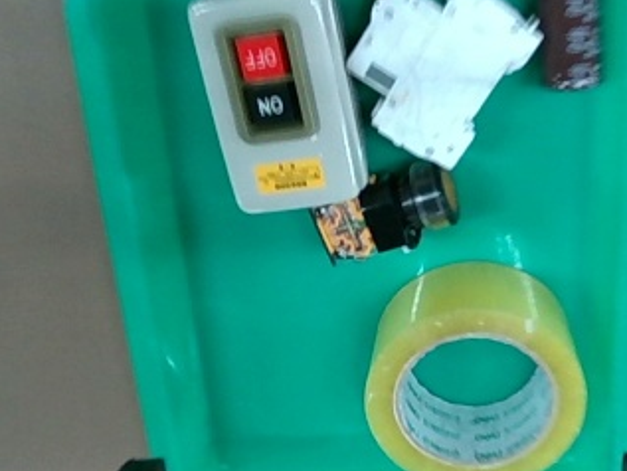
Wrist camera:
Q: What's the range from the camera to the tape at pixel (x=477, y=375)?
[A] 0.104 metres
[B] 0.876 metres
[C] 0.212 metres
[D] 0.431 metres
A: D
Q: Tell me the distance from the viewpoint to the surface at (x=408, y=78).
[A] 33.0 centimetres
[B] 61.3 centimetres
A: A
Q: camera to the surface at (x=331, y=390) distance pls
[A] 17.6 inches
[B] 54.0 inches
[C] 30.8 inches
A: A
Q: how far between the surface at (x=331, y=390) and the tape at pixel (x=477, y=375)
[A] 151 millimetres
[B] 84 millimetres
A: B
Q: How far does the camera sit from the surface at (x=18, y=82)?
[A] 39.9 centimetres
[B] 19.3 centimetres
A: A
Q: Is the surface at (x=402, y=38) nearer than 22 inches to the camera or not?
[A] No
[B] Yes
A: B
